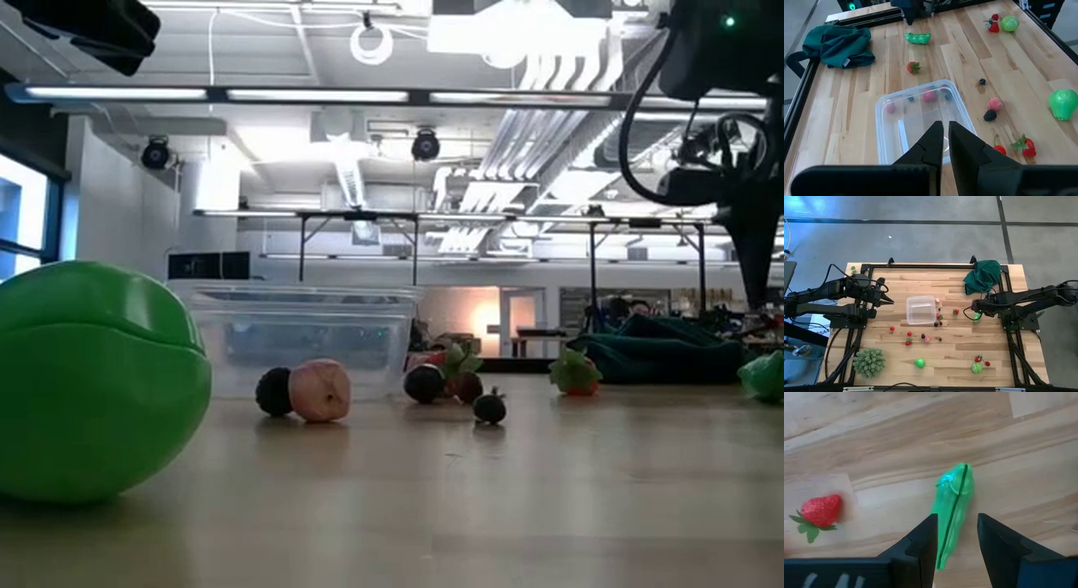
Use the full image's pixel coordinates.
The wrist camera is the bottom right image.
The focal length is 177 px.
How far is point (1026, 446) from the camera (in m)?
0.151
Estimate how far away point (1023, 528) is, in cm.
16.7
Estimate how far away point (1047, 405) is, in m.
0.143
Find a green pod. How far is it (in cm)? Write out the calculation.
Position in the image: (953, 512)
Edge pixels: (930, 512), (964, 519)
Apparent size = sqrt((964 - 930)^2 + (519 - 512)^2) = 35 px
Physical size: about 3.2 cm
Distance = focal length * physical size / apparent size = 177 * 3.2 / 35 = 16.2 cm
